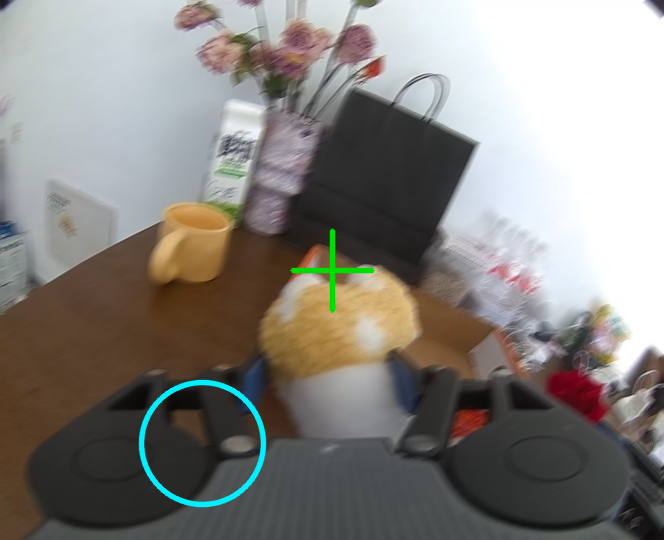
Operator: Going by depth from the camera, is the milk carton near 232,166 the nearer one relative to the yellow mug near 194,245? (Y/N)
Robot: N.
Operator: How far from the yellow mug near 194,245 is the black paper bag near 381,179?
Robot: 34.0 centimeters.
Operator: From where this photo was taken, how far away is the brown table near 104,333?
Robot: 24.8 centimeters.
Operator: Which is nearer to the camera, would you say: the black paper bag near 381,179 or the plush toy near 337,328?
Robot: The plush toy.
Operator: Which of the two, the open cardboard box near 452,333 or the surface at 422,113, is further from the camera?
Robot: The surface at 422,113.
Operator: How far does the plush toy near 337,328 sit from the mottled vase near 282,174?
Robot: 46.5 centimeters.
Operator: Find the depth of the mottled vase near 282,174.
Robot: 53.5 centimeters.
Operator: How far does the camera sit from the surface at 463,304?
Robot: 61.5 centimeters.
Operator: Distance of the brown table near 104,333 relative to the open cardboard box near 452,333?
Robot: 47.9 centimeters.
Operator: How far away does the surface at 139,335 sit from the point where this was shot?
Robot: 26.9 centimeters.
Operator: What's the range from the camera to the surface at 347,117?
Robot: 49.5 centimeters.
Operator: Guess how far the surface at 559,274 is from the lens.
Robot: 64.0 centimeters.
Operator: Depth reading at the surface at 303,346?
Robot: 12.5 centimeters.
